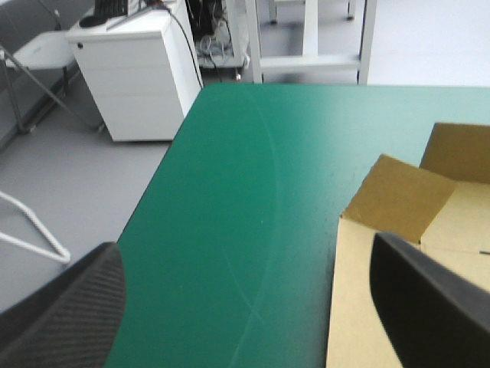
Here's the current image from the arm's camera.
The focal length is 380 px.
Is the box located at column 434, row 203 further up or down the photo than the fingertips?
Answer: up
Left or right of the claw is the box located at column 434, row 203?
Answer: right
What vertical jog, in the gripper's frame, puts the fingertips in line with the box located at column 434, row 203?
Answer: down 10.7 cm
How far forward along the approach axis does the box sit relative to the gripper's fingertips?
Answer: 25.5 cm
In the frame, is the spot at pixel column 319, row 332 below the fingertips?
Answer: yes
